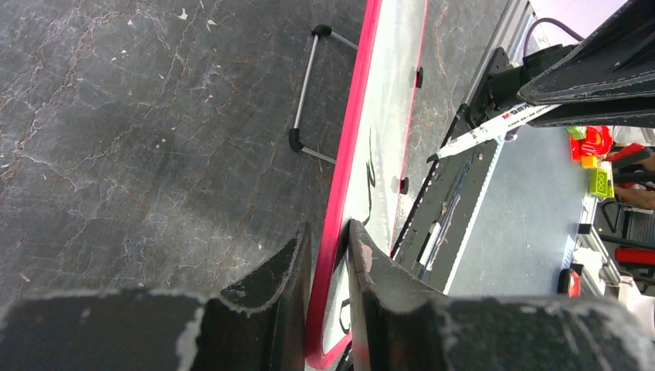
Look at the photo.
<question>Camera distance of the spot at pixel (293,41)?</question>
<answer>The spot at pixel (293,41) sits 36.9 cm from the camera.</answer>
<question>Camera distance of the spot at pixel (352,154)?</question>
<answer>The spot at pixel (352,154) sits 12.9 cm from the camera.</answer>
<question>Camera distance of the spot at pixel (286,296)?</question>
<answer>The spot at pixel (286,296) sits 7.3 cm from the camera.</answer>
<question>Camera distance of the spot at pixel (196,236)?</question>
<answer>The spot at pixel (196,236) sits 29.8 cm from the camera.</answer>
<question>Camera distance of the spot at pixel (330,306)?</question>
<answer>The spot at pixel (330,306) sits 11.8 cm from the camera.</answer>
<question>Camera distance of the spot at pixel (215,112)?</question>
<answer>The spot at pixel (215,112) sits 31.4 cm from the camera.</answer>
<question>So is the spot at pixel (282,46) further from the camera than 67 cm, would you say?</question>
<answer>no</answer>
